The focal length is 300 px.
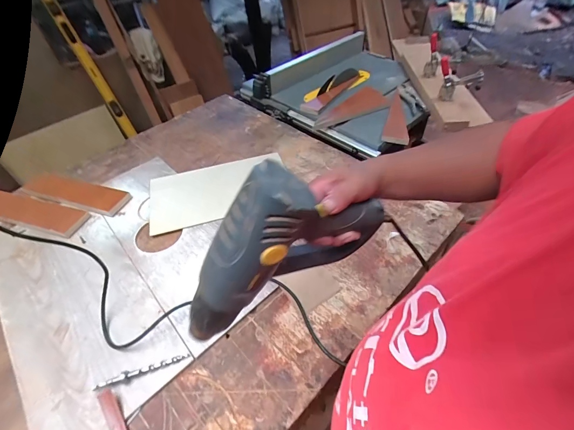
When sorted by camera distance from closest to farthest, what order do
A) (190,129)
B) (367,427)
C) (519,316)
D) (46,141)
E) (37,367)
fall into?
1. (519,316)
2. (367,427)
3. (37,367)
4. (190,129)
5. (46,141)

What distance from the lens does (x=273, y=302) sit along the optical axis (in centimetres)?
59.9

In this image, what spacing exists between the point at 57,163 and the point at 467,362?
6.287 ft

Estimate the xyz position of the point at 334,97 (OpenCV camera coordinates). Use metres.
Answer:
(0.173, -0.430, 1.102)

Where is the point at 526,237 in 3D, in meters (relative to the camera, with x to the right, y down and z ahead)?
(0.162, 0.015, 0.204)

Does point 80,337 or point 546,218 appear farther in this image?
point 80,337

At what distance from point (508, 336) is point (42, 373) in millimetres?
688

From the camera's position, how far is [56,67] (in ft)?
4.79

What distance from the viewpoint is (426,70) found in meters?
1.06

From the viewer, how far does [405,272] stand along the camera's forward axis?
62.3cm

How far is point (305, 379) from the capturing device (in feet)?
1.64

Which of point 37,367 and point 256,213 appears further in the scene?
point 37,367

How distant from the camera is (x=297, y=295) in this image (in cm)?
59.1

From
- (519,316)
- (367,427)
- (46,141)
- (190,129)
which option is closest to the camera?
(519,316)

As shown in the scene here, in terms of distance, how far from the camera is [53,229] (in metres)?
0.74

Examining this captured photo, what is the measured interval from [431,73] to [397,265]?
2.677 feet

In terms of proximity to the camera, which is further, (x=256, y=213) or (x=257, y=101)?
(x=257, y=101)

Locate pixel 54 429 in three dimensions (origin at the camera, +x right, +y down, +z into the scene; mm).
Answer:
(-362, 335, 469)

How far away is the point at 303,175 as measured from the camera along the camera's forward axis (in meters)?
0.86

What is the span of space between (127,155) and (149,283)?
56.7cm

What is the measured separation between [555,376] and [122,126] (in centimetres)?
208.9

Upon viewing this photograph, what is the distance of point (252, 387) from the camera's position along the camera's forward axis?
1.640ft

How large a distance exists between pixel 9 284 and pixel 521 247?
0.89 metres
